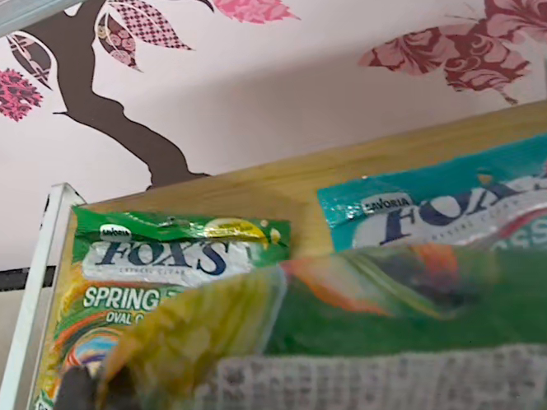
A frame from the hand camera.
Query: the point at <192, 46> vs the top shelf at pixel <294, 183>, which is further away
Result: point at <192, 46>
